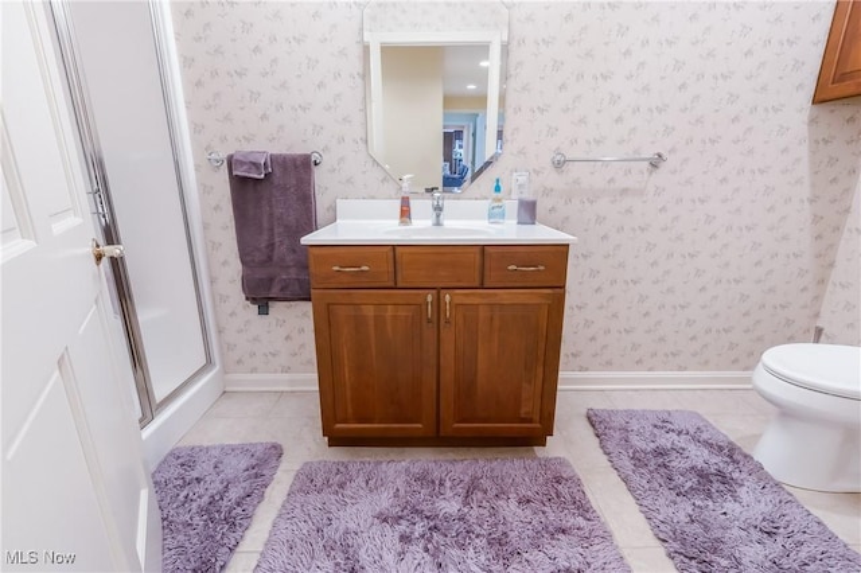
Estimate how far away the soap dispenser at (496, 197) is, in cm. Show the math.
Edges: (496, 177), (496, 223)
True size ~ 19.6 cm
Size in the image = 223 - 177 = 46 px
Focal length ~ 420 px
Distance = focal length * true size / size in the image = 420 * 19.6 / 46 = 179.0 cm
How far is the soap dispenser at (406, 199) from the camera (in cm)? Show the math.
Edges: (406, 174), (405, 225)
True size ~ 21.4 cm
Size in the image = sqrt((406 - 405)**2 + (225 - 174)**2) = 51 px
Distance = focal length * true size / size in the image = 420 * 21.4 / 51 = 176.2 cm
